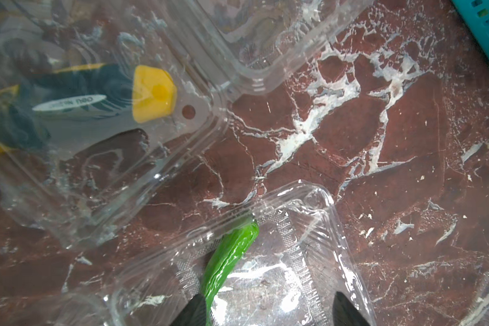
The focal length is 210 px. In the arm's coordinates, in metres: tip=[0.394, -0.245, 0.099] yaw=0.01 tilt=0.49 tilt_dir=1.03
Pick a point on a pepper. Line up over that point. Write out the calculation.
Pepper: pixel (234, 243)
Where the gripper would land: (244, 249)
Offset right in the image ≈ -0.007 m
Offset up in the image ≈ 0.005 m
Image right, in the arm's axes = (cos(yaw), sin(yaw)) = (cos(0.01), sin(0.01)) = (1.000, 0.010)
Image up, in the arm's axes = (-sin(yaw), cos(yaw)) = (-0.010, 1.000)
Move = offset right × image right + offset up × image up = -0.007 × (1.000, 0.010) + 0.005 × (-0.010, 1.000) = (-0.007, 0.005) m
Goal = tip + move = (0.394, -0.245) + (-0.007, 0.005) = (0.387, -0.240) m
Length of the move = √((-0.007)² + 0.005²) = 0.009 m
Lined up before moving (within 0.02 m)? 0.009 < 0.02, so yes
